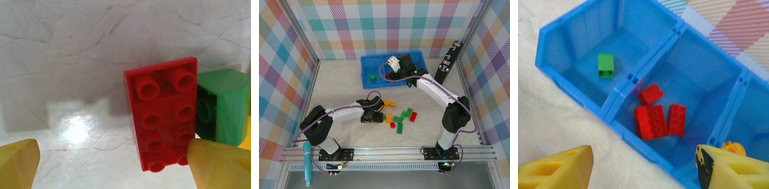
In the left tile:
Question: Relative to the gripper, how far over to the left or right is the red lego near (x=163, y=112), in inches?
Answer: Right 1.0 inches

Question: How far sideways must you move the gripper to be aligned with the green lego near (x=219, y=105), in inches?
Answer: Right 1.9 inches

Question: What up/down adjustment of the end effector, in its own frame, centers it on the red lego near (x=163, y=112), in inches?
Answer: Up 0.8 inches

